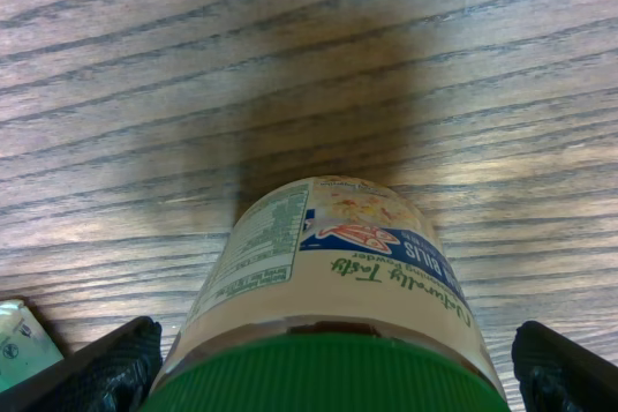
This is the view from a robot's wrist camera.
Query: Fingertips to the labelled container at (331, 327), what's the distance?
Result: approximately 3.7 centimetres
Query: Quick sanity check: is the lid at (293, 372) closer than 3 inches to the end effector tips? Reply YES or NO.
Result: YES
